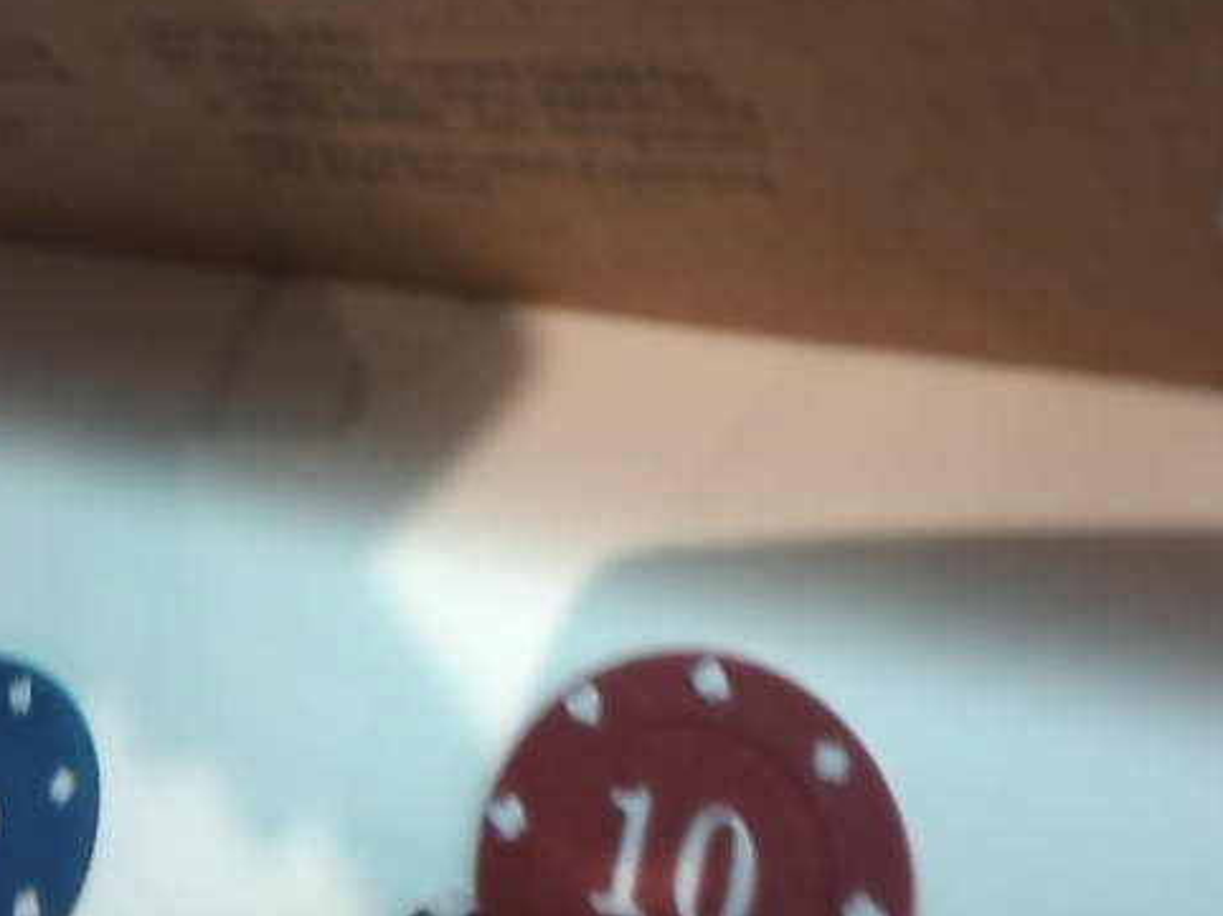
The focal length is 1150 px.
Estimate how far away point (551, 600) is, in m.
0.12
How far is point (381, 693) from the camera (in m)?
0.12
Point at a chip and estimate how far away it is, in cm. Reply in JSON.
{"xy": [696, 866], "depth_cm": 10.1}
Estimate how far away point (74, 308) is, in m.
0.15
